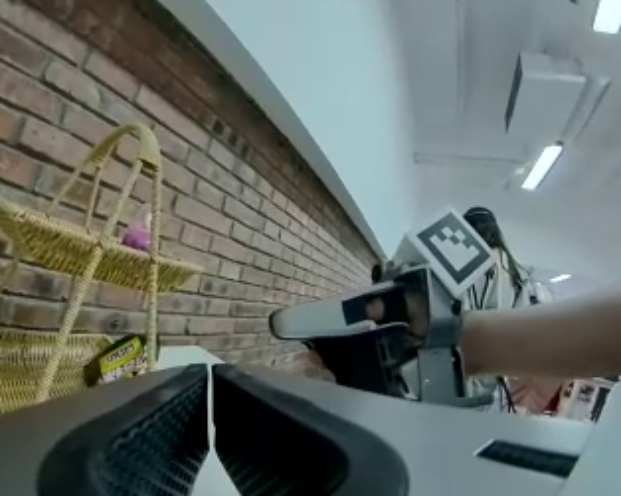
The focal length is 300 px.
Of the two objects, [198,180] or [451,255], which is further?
[198,180]

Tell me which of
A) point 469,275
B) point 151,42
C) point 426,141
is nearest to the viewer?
point 469,275

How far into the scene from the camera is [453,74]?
2.612m

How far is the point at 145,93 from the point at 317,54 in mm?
586

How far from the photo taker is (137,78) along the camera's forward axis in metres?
0.463

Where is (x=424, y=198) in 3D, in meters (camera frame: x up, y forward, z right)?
(0.707, 4.597, 1.714)

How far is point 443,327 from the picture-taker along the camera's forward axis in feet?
0.749

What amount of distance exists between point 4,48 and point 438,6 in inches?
106.29

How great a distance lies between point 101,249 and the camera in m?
0.188

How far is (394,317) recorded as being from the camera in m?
0.249

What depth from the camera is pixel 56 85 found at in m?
0.322

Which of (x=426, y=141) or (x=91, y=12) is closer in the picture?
(x=91, y=12)

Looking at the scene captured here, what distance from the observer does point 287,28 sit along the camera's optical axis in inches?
26.53

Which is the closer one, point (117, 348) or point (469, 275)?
point (469, 275)

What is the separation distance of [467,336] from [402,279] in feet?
0.258

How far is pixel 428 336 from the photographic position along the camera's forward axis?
0.228 metres

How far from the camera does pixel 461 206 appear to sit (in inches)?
178.93

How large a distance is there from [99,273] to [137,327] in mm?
471

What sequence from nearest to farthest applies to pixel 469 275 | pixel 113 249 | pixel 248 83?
pixel 113 249
pixel 469 275
pixel 248 83

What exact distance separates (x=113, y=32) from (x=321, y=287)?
153.2 cm

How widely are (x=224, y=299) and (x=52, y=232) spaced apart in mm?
764

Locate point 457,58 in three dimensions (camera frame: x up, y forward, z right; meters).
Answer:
(1.589, 2.398, 1.395)

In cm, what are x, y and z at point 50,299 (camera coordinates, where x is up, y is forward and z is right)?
(-10.4, 39.0, -44.2)
